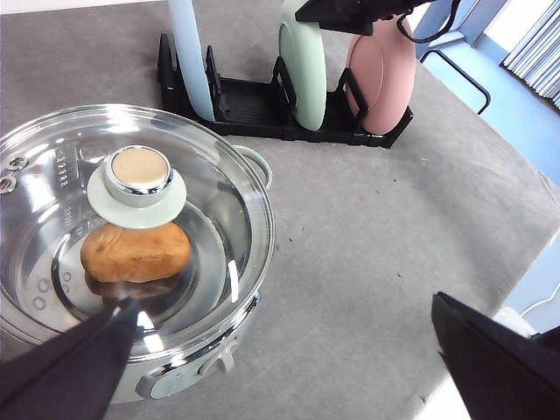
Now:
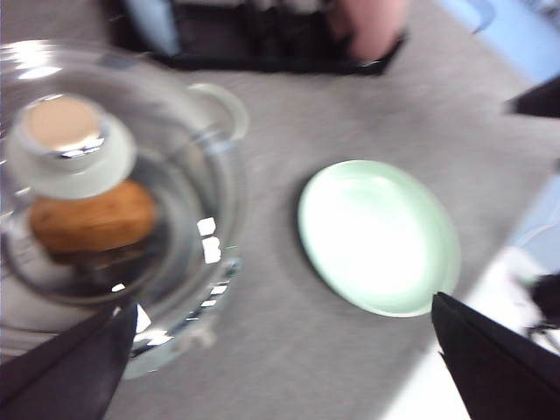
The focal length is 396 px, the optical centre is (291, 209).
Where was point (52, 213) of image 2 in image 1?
[106, 245]
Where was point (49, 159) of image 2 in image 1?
[124, 194]
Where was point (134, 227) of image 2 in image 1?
[171, 261]
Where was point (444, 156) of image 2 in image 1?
[445, 220]
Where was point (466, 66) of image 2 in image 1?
[465, 143]
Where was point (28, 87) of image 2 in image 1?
[98, 140]
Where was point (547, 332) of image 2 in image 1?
hidden
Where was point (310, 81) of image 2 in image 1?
[324, 149]
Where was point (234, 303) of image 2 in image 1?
[249, 341]
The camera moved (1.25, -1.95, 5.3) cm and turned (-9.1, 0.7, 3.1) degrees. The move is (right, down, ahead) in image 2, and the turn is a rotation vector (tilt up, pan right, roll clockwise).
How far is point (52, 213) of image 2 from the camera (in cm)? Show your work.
Match in image 1: (106, 245)
Lens distortion: small
Without the rotation = (106, 245) rotated by (9.1, -0.7, -3.1) degrees = (101, 192)
Parallax in x = 101 - 52 = 49 px
Pixels from centre = 101 - 291 = -190 px
Depth = (focal length × move right - pixels from centre × move ahead) / parallax = (396 × 1.25 - (-190) × 5.3) / 49 = (495 - (-1007)) / 49 = 1502 / 49 = 30.7 cm
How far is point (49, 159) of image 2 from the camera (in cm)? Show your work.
Match in image 1: (124, 194)
Lens distortion: small
Without the rotation = (124, 194) rotated by (9.1, -0.7, -3.1) degrees = (113, 139)
Parallax in x = 113 - 49 = 64 px
Pixels from centre = 113 - 291 = -178 px
Depth = (focal length × move right - pixels from centre × move ahead) / parallax = (396 × 1.25 - (-178) × 5.3) / 64 = (495 - (-943.4)) / 64 = 1438.4 / 64 = 22.5 cm
